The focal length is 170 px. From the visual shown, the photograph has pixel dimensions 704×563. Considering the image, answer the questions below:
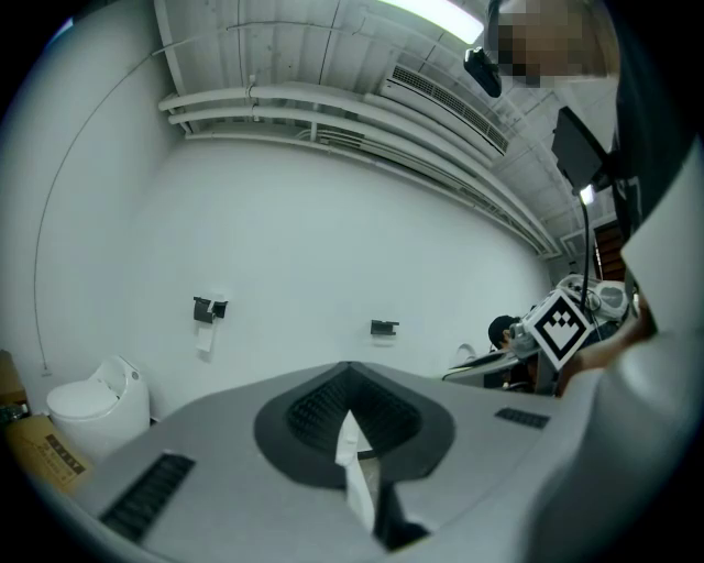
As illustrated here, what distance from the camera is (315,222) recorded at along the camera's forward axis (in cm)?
117.1

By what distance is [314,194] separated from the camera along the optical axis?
3.994 ft

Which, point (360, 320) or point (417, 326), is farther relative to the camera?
point (417, 326)

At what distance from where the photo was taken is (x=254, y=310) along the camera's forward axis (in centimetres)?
94.5

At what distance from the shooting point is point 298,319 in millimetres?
1013

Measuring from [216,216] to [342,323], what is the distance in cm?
119.9

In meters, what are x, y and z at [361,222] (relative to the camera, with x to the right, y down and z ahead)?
(0.083, -0.473, 1.285)

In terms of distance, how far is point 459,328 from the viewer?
1.36 meters

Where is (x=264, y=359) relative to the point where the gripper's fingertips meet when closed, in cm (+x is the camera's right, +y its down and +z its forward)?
(-54.1, 42.6, 79.5)

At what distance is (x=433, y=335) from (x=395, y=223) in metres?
1.02

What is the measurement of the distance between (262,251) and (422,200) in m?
1.60

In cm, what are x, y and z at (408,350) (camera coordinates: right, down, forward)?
(44.0, 52.5, 117.7)

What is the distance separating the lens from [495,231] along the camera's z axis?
6.480ft

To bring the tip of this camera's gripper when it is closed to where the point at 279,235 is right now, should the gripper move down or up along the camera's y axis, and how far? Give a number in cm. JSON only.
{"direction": "up", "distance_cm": 37.1}

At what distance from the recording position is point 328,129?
1.16m

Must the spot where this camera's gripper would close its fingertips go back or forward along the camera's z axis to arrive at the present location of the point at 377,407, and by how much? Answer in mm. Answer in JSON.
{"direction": "back", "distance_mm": 33}

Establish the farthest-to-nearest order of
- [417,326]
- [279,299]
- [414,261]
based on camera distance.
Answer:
[414,261] → [417,326] → [279,299]

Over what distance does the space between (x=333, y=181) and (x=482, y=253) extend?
1.88 m

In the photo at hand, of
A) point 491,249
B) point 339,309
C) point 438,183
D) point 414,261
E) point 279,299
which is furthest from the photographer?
point 491,249

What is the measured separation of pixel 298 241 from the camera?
1.11m

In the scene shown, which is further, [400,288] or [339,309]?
[400,288]

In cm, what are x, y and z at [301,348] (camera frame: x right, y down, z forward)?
(-30.8, 41.9, 98.2)

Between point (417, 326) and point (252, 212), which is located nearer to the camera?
point (252, 212)

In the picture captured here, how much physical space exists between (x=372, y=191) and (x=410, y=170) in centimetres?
61.7

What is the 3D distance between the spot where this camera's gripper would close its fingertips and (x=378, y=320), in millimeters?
1051

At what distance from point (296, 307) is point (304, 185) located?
96.6 cm

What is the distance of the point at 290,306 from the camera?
3.327 ft
